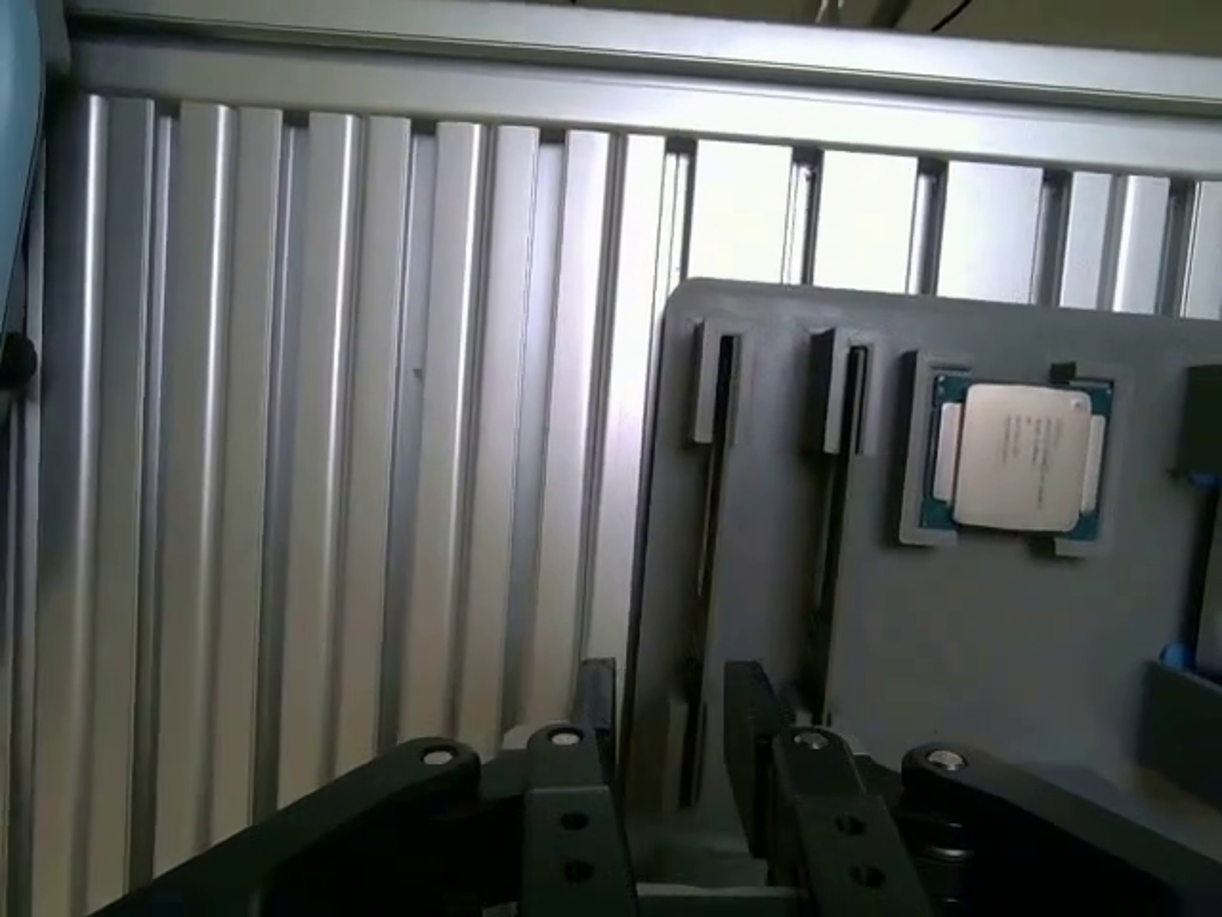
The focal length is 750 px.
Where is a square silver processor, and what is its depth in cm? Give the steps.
Location: (1024, 434)
Edge pixels: (1020, 530), (1029, 387)
Apparent span = sqrt((1029 - 1020)^2 + (530 - 387)^2) = 143 px
Real span: about 4.2 cm
Depth = focal length * real span / apparent span = 750 * 4.2 / 143 = 22.0 cm
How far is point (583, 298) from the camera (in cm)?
23.8
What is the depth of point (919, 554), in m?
0.23
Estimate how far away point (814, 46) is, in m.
0.23
